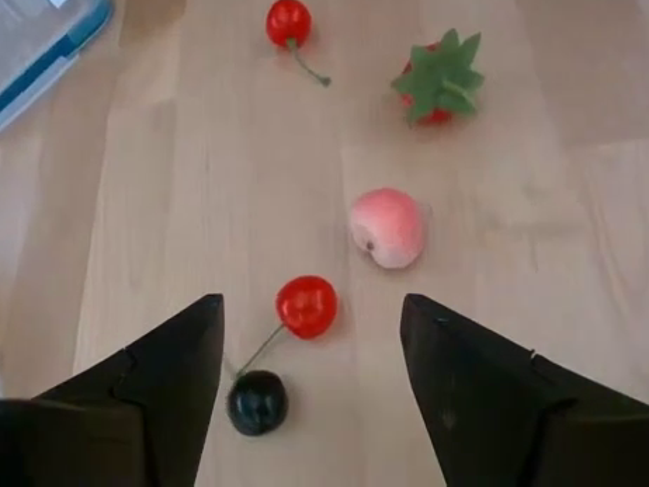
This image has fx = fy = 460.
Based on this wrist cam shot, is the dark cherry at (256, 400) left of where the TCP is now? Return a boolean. true
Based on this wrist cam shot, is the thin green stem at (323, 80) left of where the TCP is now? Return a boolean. false
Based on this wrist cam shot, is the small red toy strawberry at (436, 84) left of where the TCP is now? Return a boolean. false
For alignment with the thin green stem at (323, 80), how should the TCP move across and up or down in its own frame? 1.6 cm to the right, 5.2 cm up
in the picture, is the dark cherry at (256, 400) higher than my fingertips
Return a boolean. false
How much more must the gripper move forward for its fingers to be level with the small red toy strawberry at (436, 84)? 10.8 cm
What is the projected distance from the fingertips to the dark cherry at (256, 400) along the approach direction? 4.7 cm
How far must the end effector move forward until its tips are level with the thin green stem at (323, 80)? 16.2 cm
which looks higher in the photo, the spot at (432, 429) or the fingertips the fingertips
